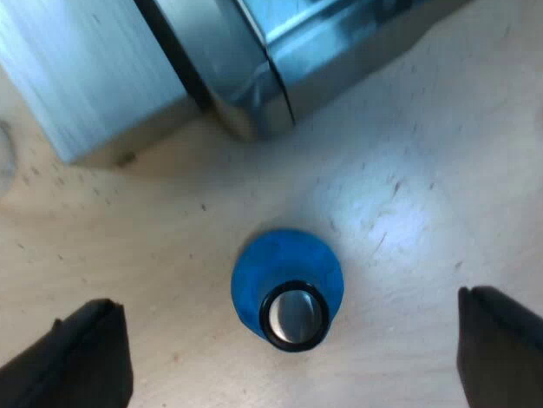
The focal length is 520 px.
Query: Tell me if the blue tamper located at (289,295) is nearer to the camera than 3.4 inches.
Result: Nope.
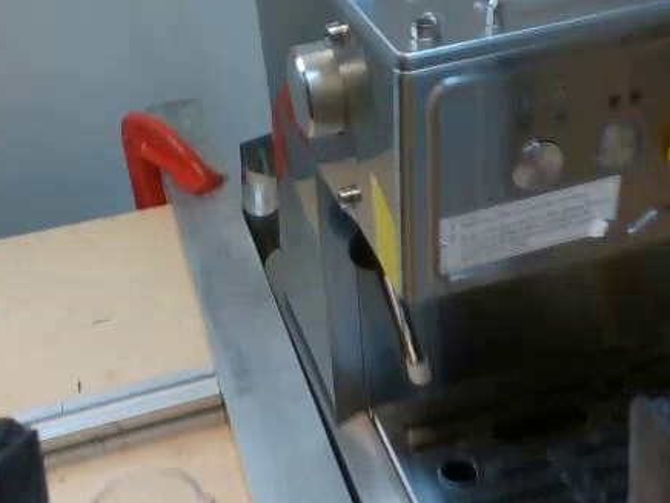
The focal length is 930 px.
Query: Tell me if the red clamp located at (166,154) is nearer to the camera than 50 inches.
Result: Yep.
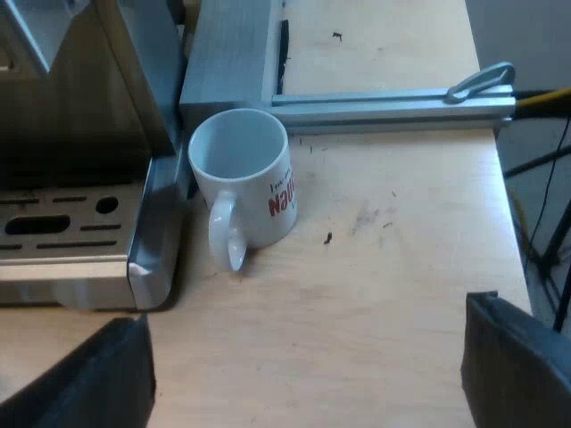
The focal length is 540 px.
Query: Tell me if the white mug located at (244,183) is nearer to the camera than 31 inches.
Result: Yep.
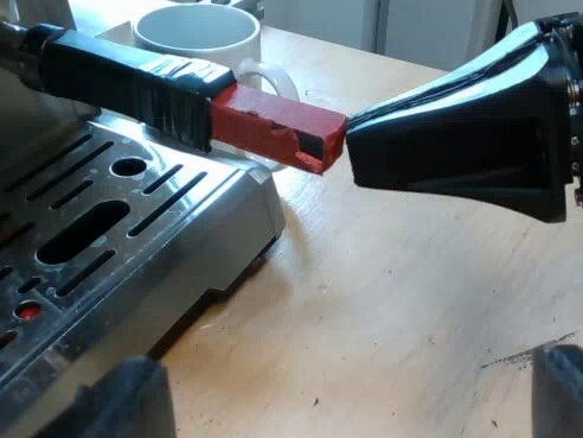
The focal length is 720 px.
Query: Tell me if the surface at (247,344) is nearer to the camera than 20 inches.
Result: Yep.
